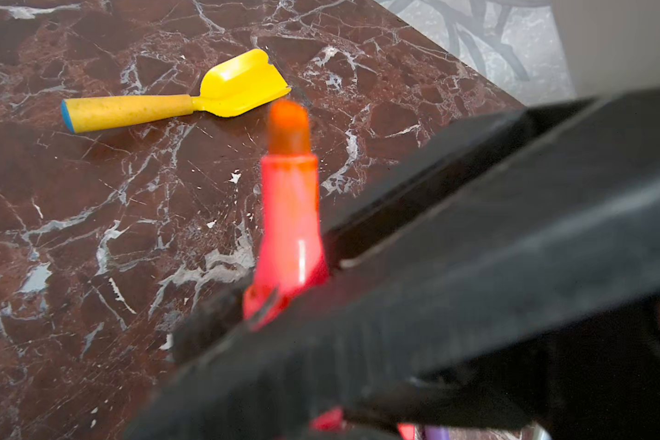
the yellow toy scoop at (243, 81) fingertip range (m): 0.311
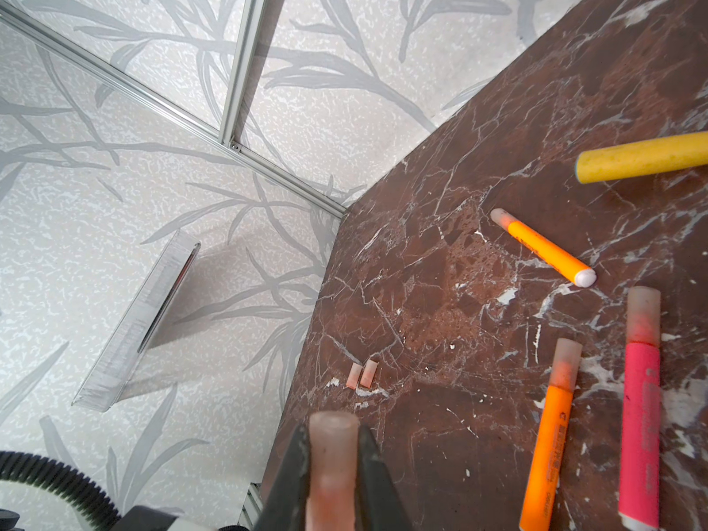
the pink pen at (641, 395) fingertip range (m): 0.208
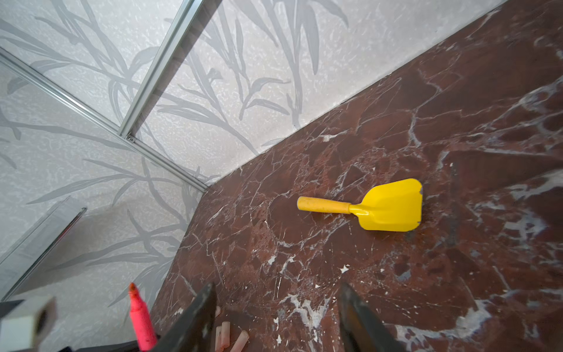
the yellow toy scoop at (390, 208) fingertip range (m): 0.245
